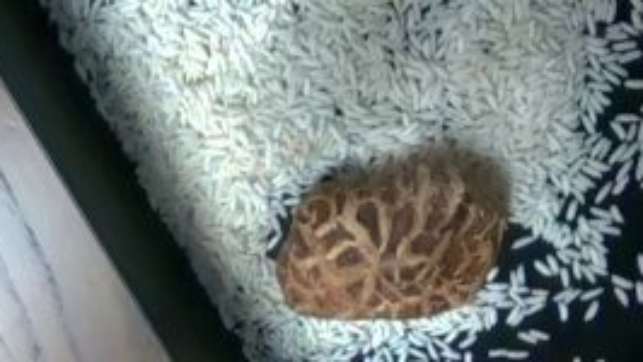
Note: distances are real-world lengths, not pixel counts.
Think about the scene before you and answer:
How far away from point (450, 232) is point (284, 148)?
0.051 m

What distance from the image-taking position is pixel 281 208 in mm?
232

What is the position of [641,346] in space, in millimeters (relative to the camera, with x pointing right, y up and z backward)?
(93, -49, -252)

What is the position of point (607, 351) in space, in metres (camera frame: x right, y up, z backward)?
(0.084, -0.051, -0.251)

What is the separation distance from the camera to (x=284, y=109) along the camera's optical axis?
8.90 inches

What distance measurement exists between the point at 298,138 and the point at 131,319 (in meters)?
0.076

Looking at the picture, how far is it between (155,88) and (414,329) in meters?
0.106

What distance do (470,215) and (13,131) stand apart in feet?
0.433

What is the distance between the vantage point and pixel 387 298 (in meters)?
0.217

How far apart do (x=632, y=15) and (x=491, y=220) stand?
0.068m

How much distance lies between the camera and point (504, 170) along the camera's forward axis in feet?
0.775

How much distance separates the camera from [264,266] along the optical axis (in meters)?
0.235

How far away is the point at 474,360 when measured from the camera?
0.814ft

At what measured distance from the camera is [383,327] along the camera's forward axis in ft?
0.798

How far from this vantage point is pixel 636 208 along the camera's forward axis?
0.796 ft

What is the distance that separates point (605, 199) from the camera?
0.791 feet

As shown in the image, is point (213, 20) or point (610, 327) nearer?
point (213, 20)

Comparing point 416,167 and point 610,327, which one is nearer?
point 416,167

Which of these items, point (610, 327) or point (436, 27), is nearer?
point (436, 27)

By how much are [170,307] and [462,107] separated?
102 mm

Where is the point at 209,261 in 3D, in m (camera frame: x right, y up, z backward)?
(-0.034, -0.024, -0.233)
